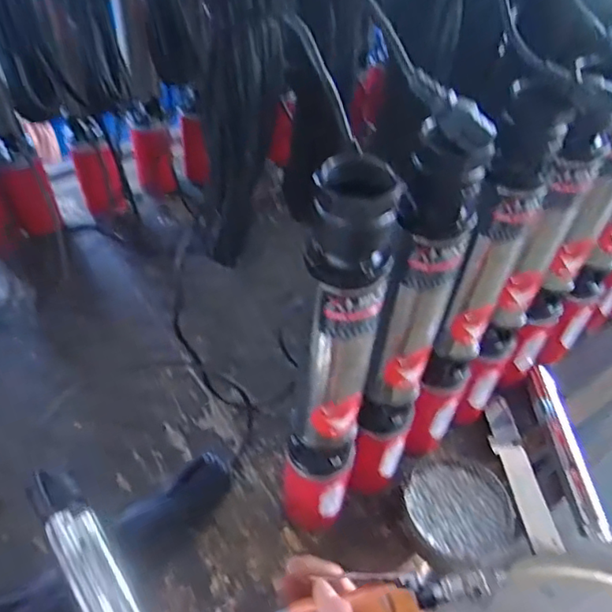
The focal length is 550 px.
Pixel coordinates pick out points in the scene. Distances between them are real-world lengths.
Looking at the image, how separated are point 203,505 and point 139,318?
0.352 meters

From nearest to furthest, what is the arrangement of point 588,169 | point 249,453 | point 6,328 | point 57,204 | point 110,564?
point 588,169 < point 110,564 < point 249,453 < point 6,328 < point 57,204

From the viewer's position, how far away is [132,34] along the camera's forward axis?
35.42 inches

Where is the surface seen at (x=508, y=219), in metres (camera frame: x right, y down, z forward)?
(0.184, -0.079, 0.500)

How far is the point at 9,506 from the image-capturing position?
719 mm

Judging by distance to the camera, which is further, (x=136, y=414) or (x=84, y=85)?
(x=136, y=414)

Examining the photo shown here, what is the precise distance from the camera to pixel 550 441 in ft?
2.686

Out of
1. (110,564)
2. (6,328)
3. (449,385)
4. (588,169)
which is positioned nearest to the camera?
(588,169)

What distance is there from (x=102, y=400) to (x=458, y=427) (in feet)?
1.746

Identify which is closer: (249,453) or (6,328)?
(249,453)

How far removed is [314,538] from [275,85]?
0.554 metres

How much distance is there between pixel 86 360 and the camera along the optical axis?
0.856 meters

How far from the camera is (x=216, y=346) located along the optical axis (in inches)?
35.74

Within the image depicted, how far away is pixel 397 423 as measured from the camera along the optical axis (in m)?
0.632

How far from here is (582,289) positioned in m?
0.782

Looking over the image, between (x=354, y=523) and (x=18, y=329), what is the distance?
63.5 cm

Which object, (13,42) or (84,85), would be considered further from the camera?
(84,85)

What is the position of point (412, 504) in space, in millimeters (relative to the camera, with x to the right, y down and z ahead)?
(143, 265, 736)

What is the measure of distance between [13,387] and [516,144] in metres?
0.752

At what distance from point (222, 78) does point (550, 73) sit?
9.87 inches

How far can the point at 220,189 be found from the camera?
490mm

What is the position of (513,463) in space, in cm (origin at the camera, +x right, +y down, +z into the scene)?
(30.0, 22.7, 79.3)

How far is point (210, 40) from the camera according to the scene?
0.396 m
